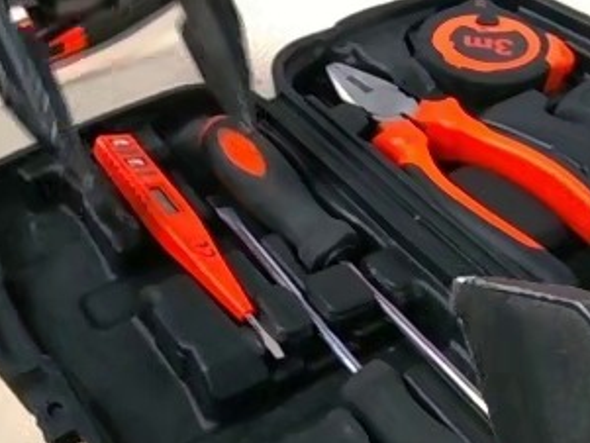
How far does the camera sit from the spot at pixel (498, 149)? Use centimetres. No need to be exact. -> Roughly 30 centimetres
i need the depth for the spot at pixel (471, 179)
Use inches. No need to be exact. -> Roughly 12 inches
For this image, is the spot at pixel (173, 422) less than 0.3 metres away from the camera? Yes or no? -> Yes
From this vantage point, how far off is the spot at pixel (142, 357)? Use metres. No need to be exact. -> Roughly 0.25 metres
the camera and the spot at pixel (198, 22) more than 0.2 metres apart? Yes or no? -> Yes
